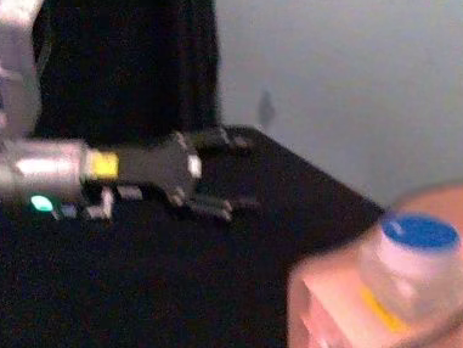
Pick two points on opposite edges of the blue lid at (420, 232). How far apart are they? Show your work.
Real size ≈ 4.9 cm
Opposite edges: (383, 232), (456, 232)
Size in pixels = 456 - 383 = 73 px
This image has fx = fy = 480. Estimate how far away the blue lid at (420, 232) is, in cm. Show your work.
Distance from the camera = focal length × real size / size in pixels = 480 × 4.9 / 73 = 32.2 cm
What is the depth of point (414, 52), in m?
0.54
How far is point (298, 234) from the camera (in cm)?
59.2
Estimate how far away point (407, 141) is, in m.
0.59
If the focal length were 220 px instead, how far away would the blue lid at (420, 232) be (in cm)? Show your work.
Distance from the camera = focal length × real size / size in pixels = 220 × 4.9 / 73 = 14.8 cm
